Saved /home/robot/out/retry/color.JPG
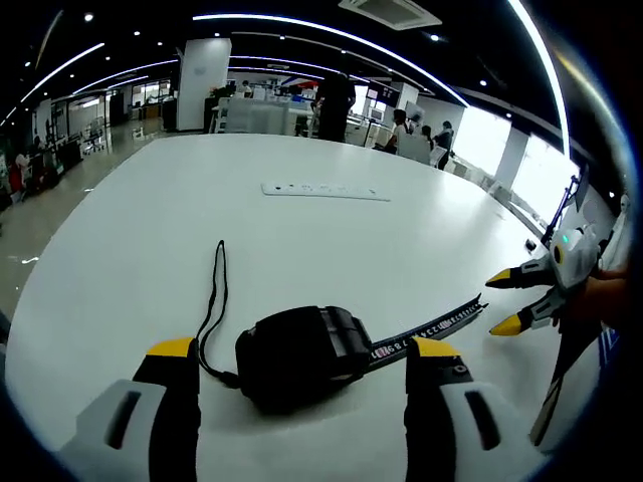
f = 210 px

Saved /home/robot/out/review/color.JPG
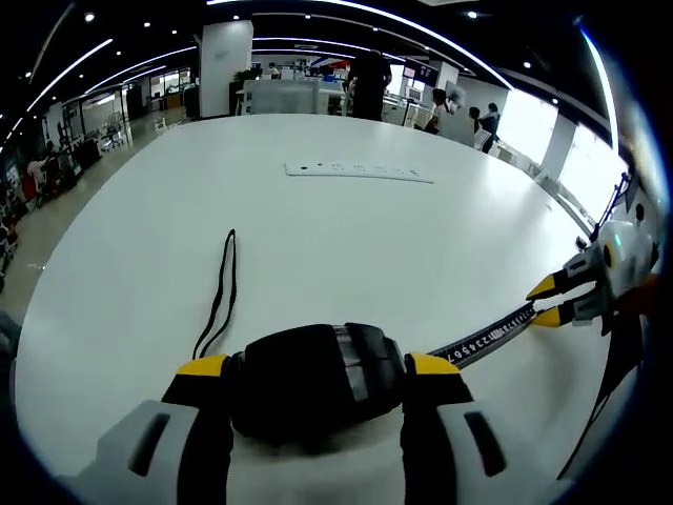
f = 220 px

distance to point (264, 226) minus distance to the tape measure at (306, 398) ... 17.9 centimeters
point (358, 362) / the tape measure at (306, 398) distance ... 2.1 centimeters
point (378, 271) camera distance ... 21.3 centimeters
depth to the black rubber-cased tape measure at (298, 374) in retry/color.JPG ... 9.0 centimeters
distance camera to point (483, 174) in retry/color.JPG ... 380.8 centimeters
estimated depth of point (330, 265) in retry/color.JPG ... 26.3 centimeters
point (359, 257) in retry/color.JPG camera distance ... 28.7 centimeters
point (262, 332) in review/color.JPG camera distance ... 15.6 centimeters
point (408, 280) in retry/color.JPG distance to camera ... 27.0 centimeters
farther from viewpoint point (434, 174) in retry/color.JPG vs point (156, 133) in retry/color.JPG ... point (156, 133) in retry/color.JPG
